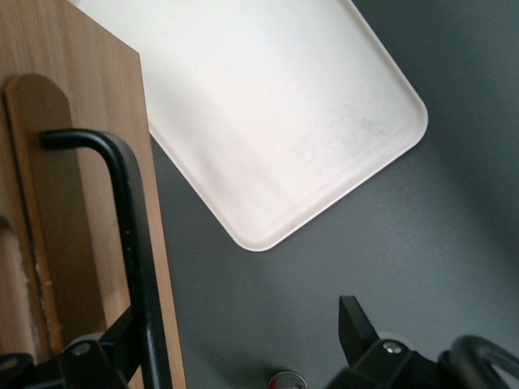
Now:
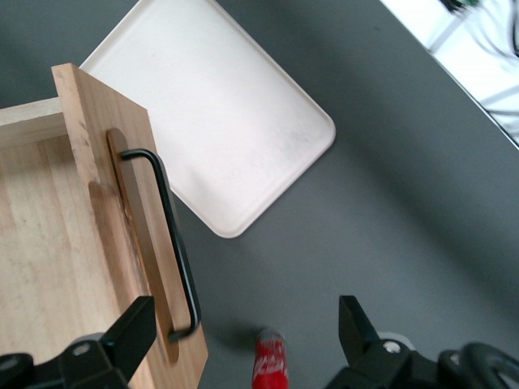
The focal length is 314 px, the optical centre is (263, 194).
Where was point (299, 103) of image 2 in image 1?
[381, 77]
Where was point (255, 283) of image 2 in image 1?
[280, 313]
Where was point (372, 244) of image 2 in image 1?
[446, 286]
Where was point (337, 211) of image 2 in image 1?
[407, 237]
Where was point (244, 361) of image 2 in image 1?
out of view
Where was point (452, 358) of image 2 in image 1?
on the gripper
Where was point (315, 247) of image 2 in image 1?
[367, 279]
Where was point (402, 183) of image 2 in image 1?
[506, 211]
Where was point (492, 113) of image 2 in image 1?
out of view
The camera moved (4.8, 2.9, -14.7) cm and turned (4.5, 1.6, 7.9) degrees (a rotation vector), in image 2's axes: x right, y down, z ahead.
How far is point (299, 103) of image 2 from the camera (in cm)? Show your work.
In image 1: (381, 77)
Lens distortion: small
Corrected for the turn = (381, 77) rotated by (-4.5, -1.6, -7.9) degrees = (353, 91)
Parallax in x = 353 - 299 = 54 px
Pixels from centre = 353 - 263 = 90 px
Depth = (focal length * move right - pixels from centre * move ahead) / parallax = (314 * 4.8 - 90 * (-14.7)) / 54 = (1507.2 - (-1323)) / 54 = 2830.2 / 54 = 52.4 cm
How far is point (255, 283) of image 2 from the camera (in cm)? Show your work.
In image 1: (280, 313)
Lens distortion: small
Corrected for the turn = (280, 313) rotated by (-4.5, -1.6, -7.9) degrees = (290, 339)
Parallax in y = 339 - 283 = 56 px
Pixels from centre = 339 - 194 = 145 px
Depth = (focal length * move down - pixels from centre * move ahead) / parallax = (314 * 2.9 - 145 * (-14.7)) / 56 = (910.6 - (-2131.5)) / 56 = 3042.1 / 56 = 54.3 cm
